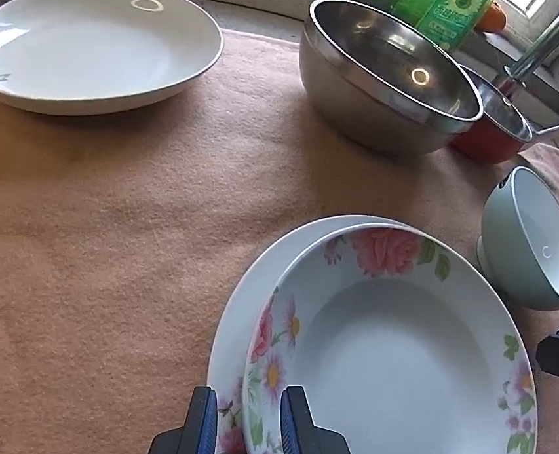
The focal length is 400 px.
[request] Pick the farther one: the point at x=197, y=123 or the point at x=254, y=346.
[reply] The point at x=197, y=123
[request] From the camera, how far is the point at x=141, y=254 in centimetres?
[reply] 18.5 cm
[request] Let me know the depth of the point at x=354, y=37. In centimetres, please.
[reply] 29.6 cm
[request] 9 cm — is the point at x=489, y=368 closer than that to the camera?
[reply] No
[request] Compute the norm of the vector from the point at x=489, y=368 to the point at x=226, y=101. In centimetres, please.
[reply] 23.6 cm
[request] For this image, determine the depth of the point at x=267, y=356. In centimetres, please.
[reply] 14.5 cm
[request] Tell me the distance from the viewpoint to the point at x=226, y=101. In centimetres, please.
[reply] 26.5 cm
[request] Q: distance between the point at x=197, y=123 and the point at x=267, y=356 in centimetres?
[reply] 15.7 cm
